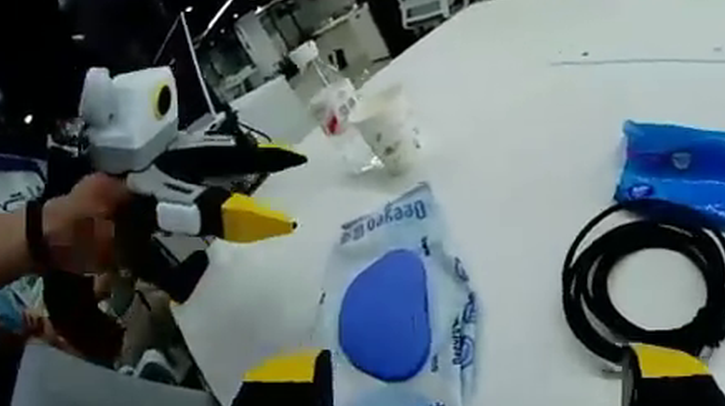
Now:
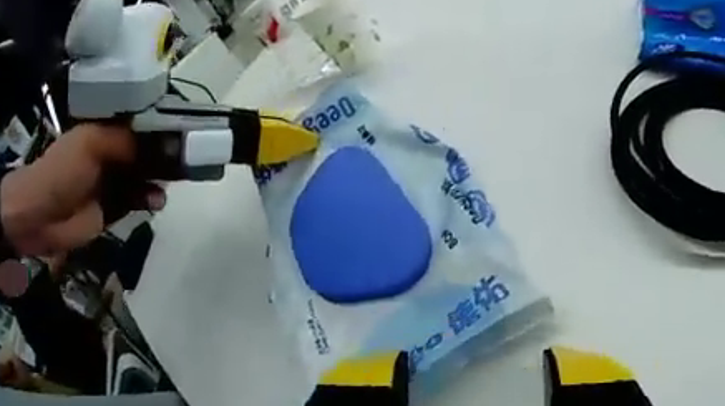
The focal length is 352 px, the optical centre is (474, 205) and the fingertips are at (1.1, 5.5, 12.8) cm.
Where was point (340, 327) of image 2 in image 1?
[348, 386]
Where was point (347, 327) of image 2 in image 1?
[351, 387]
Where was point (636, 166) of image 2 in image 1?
[579, 305]
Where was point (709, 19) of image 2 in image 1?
[685, 160]
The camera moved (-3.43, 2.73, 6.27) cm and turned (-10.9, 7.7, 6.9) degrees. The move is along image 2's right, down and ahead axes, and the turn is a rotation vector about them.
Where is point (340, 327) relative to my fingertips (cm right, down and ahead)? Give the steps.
Same point in image 1: (348, 386)
Lens distortion: too large to triangulate
Depth ≈ 14.7 cm
Right of the camera ≈ -6.2 cm
Down from the camera ≈ 5.7 cm
From the fingertips = (right, down, depth) - fingertips = (-6.2, 5.7, 14.7) - (1.1, 5.5, 12.8) = (-7.3, 0.2, 1.9) cm
Between the fingers? no
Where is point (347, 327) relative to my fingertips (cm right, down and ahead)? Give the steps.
Same point in image 1: (351, 387)
Lens distortion: too large to triangulate
Depth ≈ 14.6 cm
Right of the camera ≈ -5.8 cm
Down from the camera ≈ 5.6 cm
From the fingertips = (right, down, depth) - fingertips = (-5.8, 5.6, 14.6) - (1.1, 5.5, 12.8) = (-6.9, 0.1, 1.8) cm
Between the fingers? no
